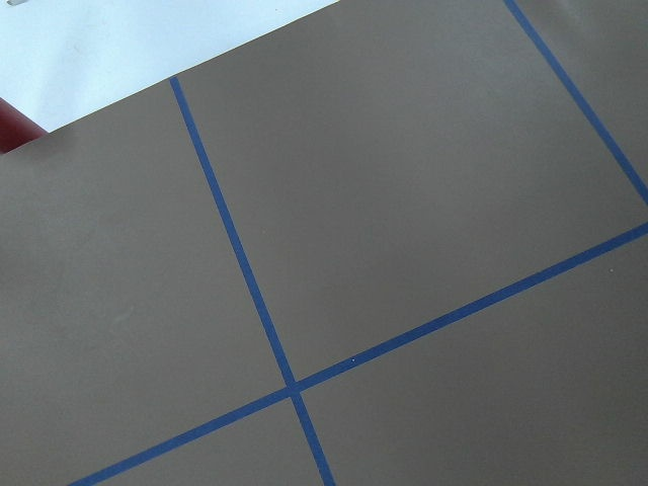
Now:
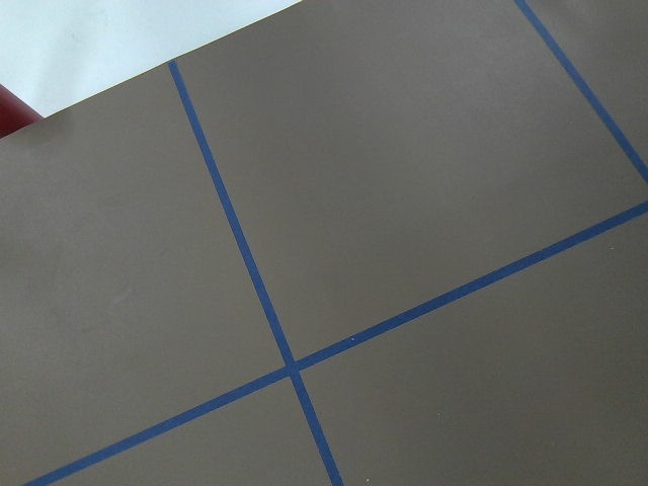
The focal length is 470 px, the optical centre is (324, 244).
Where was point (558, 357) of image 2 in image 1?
[557, 380]
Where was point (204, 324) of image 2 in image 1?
[205, 343]
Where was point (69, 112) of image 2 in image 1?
[72, 128]
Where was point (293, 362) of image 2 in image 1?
[293, 383]
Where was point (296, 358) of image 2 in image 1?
[296, 379]
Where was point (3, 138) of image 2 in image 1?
[5, 154]
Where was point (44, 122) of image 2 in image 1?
[47, 137]
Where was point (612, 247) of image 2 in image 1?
[611, 269]
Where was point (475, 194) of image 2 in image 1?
[475, 215]
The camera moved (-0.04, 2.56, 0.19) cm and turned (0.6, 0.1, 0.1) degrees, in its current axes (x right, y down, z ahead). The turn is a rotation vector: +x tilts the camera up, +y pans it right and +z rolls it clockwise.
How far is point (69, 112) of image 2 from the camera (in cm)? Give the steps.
In image 1: (72, 128)
Lens distortion: small
Corrected for the turn = (72, 128) rotated by (-0.6, -0.1, -0.1) degrees = (71, 134)
Disparity in y = 134 − 112 = 22 px
Pixels from centre = 134 − 244 = -110 px
Depth = (focal length × move down − pixels from centre × move ahead) / disparity = (470 × 2.56 − (-110) × 0.19) / 22 = (1203.2 − (-20.9)) / 22 = 1224.1 / 22 = 55.6 cm
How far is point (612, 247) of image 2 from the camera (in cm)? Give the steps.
In image 1: (611, 269)
Lens distortion: small
Corrected for the turn = (611, 269) rotated by (-0.6, -0.1, -0.1) degrees = (610, 273)
Disparity in y = 273 − 247 = 26 px
Pixels from centre = 273 − 244 = 29 px
Depth = (focal length × move down − pixels from centre × move ahead) / disparity = (470 × 2.56 − 29 × 0.19) / 26 = (1203.2 − 5.51) / 26 = 1197.69 / 26 = 46.1 cm
